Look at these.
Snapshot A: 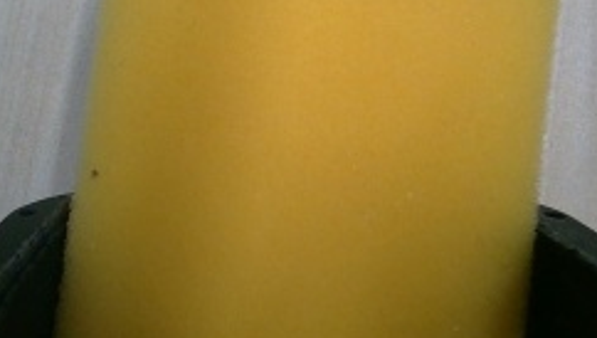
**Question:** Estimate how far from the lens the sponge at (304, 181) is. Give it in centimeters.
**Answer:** 7.0 cm.

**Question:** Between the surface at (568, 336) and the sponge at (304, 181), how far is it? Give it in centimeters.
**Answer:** My estimate is 4.5 cm.

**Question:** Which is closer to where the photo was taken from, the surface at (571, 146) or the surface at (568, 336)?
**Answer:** Looks like the surface at (568, 336).

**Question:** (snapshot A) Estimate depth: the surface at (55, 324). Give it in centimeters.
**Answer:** 7.4 cm from the camera.

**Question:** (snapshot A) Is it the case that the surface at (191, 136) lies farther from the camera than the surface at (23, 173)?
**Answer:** no

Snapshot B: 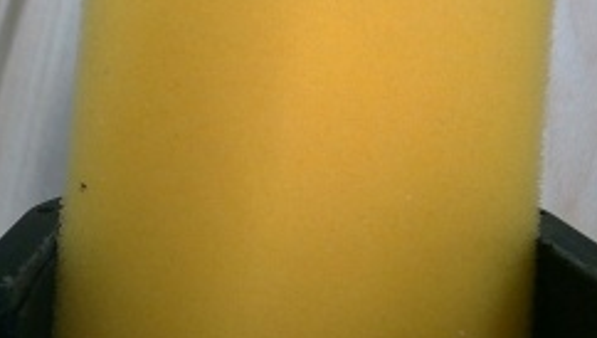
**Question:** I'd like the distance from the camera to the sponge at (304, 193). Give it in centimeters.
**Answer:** The depth is 7.0 cm.

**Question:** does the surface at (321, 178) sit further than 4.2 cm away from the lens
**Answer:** yes

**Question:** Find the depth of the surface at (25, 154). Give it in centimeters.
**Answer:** Looks like 13.2 cm.

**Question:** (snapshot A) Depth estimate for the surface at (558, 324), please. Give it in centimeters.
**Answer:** Looks like 8.2 cm.

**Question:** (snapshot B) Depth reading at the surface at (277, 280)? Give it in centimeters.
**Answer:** Looks like 7.0 cm.

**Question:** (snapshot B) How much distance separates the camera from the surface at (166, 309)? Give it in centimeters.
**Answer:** That's 6.9 cm.

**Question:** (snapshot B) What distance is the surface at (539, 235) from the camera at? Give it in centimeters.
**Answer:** 8.5 cm from the camera.

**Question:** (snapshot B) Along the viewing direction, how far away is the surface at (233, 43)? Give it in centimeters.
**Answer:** I'd say 6.8 cm.

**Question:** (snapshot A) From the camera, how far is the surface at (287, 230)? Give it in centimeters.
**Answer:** The depth is 7.0 cm.

